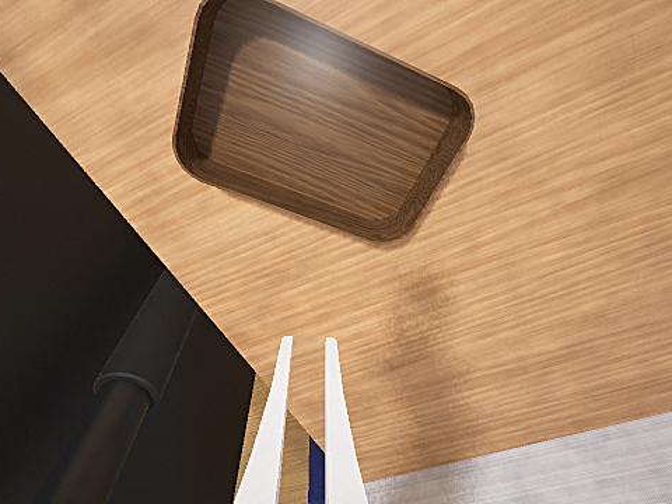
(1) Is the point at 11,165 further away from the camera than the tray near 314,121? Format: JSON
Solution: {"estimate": true}
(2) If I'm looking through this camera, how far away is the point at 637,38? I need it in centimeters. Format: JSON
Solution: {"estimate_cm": 30.6}
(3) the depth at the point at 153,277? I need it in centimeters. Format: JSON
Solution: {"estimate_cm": 79.0}
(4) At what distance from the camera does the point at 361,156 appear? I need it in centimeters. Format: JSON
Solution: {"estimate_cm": 34.2}
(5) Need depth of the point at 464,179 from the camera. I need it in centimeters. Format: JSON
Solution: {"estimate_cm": 36.4}
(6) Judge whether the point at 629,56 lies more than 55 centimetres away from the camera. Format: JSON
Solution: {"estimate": false}
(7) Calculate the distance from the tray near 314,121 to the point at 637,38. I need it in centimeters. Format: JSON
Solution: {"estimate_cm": 26.9}
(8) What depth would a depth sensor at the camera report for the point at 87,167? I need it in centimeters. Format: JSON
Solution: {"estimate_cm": 33.6}
